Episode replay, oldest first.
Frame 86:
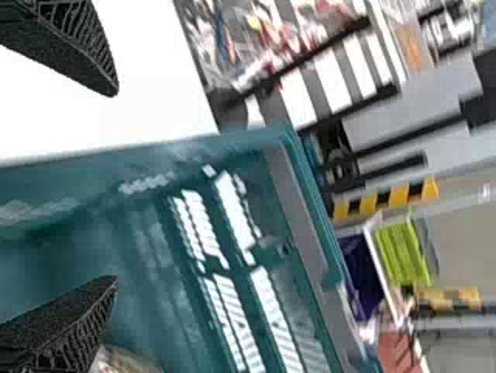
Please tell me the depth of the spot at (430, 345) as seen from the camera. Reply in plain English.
2.97 meters from the camera.

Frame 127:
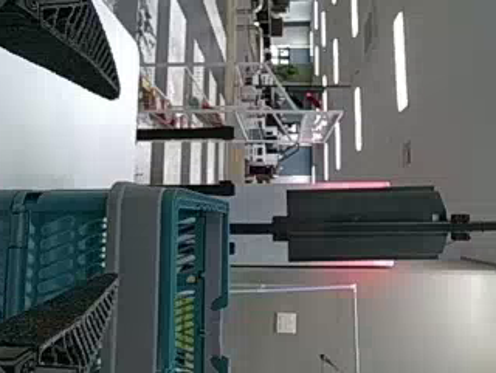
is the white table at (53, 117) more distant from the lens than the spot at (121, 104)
nope

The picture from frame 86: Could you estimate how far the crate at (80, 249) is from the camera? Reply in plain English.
Estimated at 0.40 meters.

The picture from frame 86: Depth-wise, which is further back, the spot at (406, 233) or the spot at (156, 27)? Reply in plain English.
The spot at (406, 233) is the more distant one.

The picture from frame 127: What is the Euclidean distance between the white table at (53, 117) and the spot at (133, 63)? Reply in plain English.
My estimate is 0.32 meters.

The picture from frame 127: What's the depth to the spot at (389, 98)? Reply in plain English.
Approximately 4.67 meters.

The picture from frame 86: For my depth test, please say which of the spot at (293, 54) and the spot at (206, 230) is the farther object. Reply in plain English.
My answer is the spot at (293, 54).

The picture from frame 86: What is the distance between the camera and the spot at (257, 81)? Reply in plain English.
The depth is 1.74 meters.

